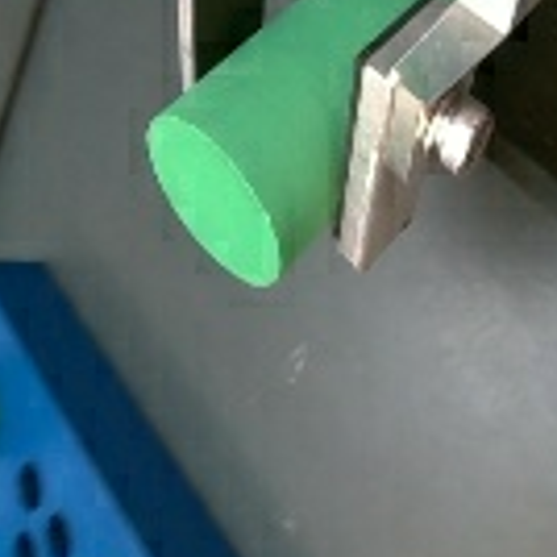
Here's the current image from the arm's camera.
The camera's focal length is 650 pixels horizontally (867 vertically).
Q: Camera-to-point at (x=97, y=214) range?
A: The depth is 36.2cm.
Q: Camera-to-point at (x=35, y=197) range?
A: The depth is 39.0cm.
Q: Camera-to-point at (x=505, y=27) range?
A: The depth is 10.5cm.
